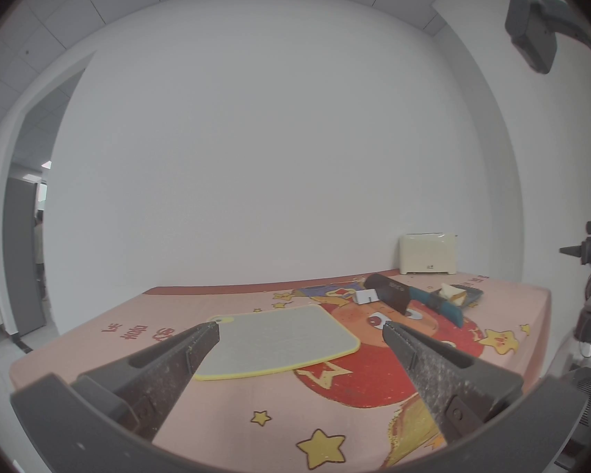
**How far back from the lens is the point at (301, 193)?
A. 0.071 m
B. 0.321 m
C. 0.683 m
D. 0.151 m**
C. 0.683 m

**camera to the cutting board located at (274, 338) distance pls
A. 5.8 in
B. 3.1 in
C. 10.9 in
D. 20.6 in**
C. 10.9 in

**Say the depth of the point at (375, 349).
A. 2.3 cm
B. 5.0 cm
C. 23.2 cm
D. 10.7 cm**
C. 23.2 cm

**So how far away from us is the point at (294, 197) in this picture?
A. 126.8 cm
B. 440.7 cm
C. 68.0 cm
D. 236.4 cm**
C. 68.0 cm

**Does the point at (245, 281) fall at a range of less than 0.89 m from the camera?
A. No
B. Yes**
B. Yes

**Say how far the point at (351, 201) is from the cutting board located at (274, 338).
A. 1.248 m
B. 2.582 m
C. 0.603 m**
C. 0.603 m

